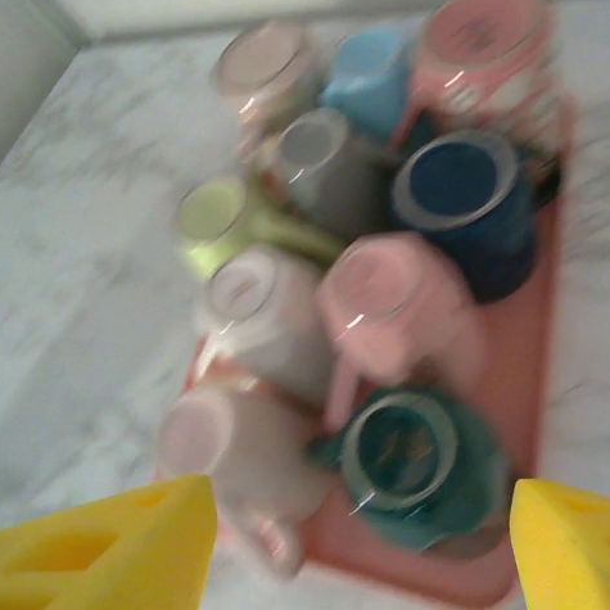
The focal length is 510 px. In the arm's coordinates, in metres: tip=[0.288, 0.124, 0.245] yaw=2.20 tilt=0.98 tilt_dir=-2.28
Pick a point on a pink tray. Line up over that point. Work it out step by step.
Pink tray: pixel (510, 397)
Where the gripper would land: (500, 558)
Error right in the picture ~ 0.017 m
Error up in the picture ~ 0.090 m
Picture right, in the arm's axes = (cos(yaw), sin(yaw)) = (cos(2.20), sin(2.20)) = (-0.589, 0.808)
Picture up, in the arm's axes = (-sin(yaw), cos(yaw)) = (-0.808, -0.589)
Move = error right * picture right + error up * picture up = 0.017 * (-0.589, 0.808) + 0.090 * (-0.808, -0.589) = (-0.083, -0.039) m
Goal = tip + move = (0.288, 0.124) + (-0.083, -0.039) = (0.205, 0.085) m
Length of the move = sqrt((-0.083)**2 + (-0.039)**2) = 0.092 m
Lined up already (within 0.02 m)? 0.092 >= 0.02, so no
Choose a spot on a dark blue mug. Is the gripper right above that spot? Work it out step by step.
Dark blue mug: pixel (461, 191)
Where the gripper would land: (500, 558)
Error right in the picture ~ 0.011 m (measured parallel to the ground, though from here the point appears left of the landing spot)
Error up in the picture ~ 0.187 m
Picture right, in the arm's axes = (cos(yaw), sin(yaw)) = (cos(2.20), sin(2.20)) = (-0.589, 0.808)
Picture up, in the arm's axes = (-sin(yaw), cos(yaw)) = (-0.808, -0.589)
Move = error right * picture right + error up * picture up = 0.011 * (-0.589, 0.808) + 0.187 * (-0.808, -0.589) = (-0.158, -0.101) m
Goal = tip + move = (0.288, 0.124) + (-0.158, -0.101) = (0.130, 0.023) m
Length of the move = sqrt((-0.158)**2 + (-0.101)**2) = 0.188 m
Lined up (within 0.02 m)? 0.188 >= 0.02, so no
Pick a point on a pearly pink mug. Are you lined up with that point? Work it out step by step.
Pearly pink mug: pixel (396, 302)
Where the gripper would land: (500, 558)
Error right in the picture ~ -0.024 m
Error up in the picture ~ 0.108 m
Picture right, in the arm's axes = (cos(yaw), sin(yaw)) = (cos(2.20), sin(2.20)) = (-0.589, 0.808)
Picture up, in the arm's axes = (-sin(yaw), cos(yaw)) = (-0.808, -0.589)
Move = error right * picture right + error up * picture up = -0.024 * (-0.589, 0.808) + 0.108 * (-0.808, -0.589) = (-0.073, -0.083) m
Goal = tip + move = (0.288, 0.124) + (-0.073, -0.083) = (0.215, 0.041) m
Length of the move = sqrt((-0.073)**2 + (-0.083)**2) = 0.111 m
Lined up (within 0.02 m)? 0.111 >= 0.02, so no
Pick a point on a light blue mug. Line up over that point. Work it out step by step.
Light blue mug: pixel (367, 84)
Where the gripper would land: (500, 558)
Error right in the picture ~ -0.040 m
Error up in the picture ~ 0.284 m
Picture right, in the arm's axes = (cos(yaw), sin(yaw)) = (cos(2.20), sin(2.20)) = (-0.589, 0.808)
Picture up, in the arm's axes = (-sin(yaw), cos(yaw)) = (-0.808, -0.589)
Move = error right * picture right + error up * picture up = -0.040 * (-0.589, 0.808) + 0.284 * (-0.808, -0.589) = (-0.206, -0.200) m
Goal = tip + move = (0.288, 0.124) + (-0.206, -0.200) = (0.082, -0.076) m
Length of the move = sqrt((-0.206)**2 + (-0.200)**2) = 0.287 m
Lined up already (within 0.02 m)? 0.287 >= 0.02, so no
